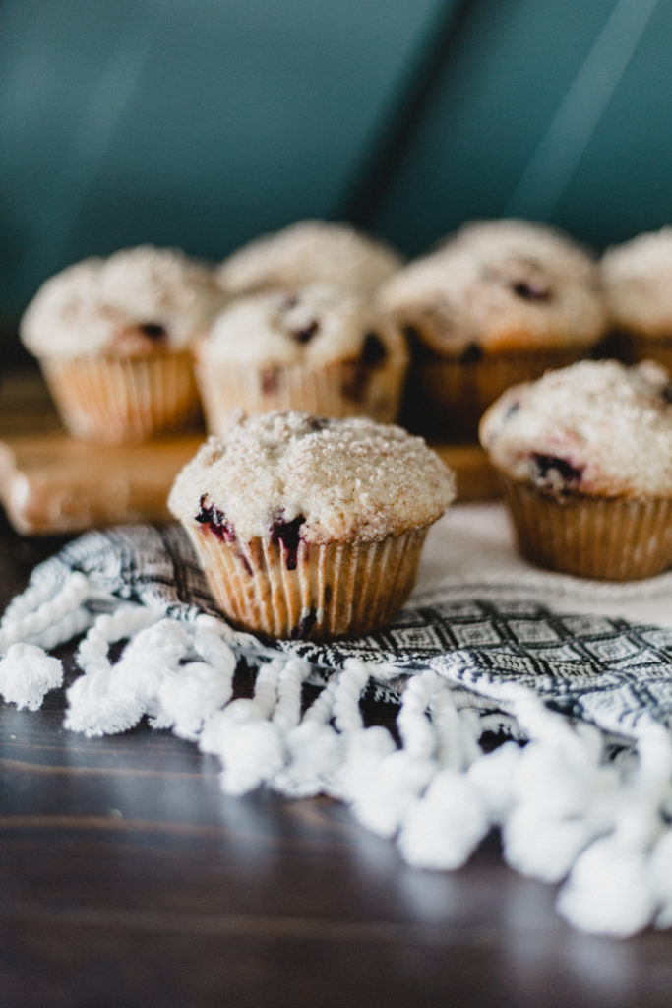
distance the white pom pom near (445, 824) to the muffin top near (313, 479) (m):
0.106
the white pom pom near (445, 824) grip opening (m):
0.022
the muffin top near (313, 479) span (m):
0.076
the muffin near (309, 520) measured width (m):
0.071
